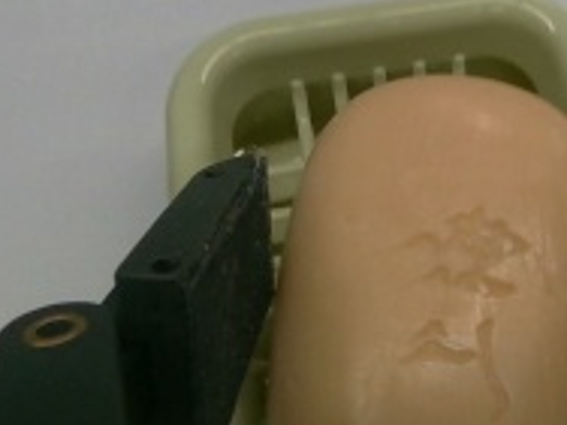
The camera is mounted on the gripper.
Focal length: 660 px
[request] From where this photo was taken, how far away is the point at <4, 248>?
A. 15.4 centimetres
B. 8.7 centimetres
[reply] A.
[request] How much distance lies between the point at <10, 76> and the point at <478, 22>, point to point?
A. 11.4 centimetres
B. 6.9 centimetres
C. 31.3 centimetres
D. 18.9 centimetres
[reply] A.
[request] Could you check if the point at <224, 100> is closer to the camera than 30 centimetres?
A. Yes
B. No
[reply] A.
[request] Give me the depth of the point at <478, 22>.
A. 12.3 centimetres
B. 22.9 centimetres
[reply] A.
